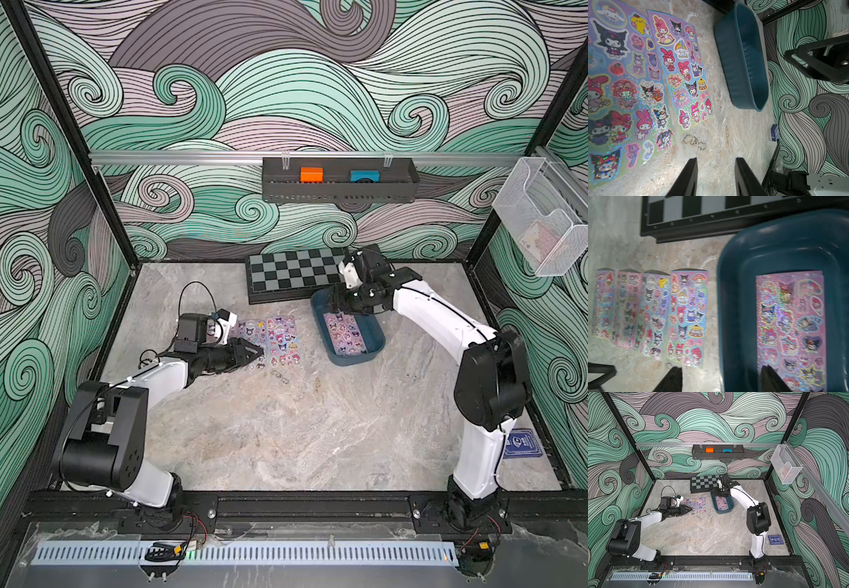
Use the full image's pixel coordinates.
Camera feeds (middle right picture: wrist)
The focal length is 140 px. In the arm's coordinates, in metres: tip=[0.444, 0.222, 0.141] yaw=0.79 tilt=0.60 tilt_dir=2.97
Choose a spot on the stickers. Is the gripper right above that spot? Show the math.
Stickers: at (792, 330)
Spot straight below the gripper: (750, 329)
Error right in the image ≈ 0.059 m
Error up in the image ≈ 0.004 m
Image right, in the arm's axes = (cos(yaw), sin(yaw)) = (cos(0.79), sin(0.79)) = (0.704, 0.710)
Image up, in the arm's axes = (-sin(yaw), cos(yaw)) = (-0.710, 0.704)
Move = error right × image right + error up × image up = 0.059 × (0.704, 0.710) + 0.004 × (-0.710, 0.704) = (0.039, 0.045) m
Target = tip + move = (0.444, 0.222) + (0.039, 0.045) = (0.483, 0.267) m
Distance to move = √(0.039² + 0.045²) = 0.060 m
Lined up (within 0.02 m)? 0.060 ≥ 0.02, so no
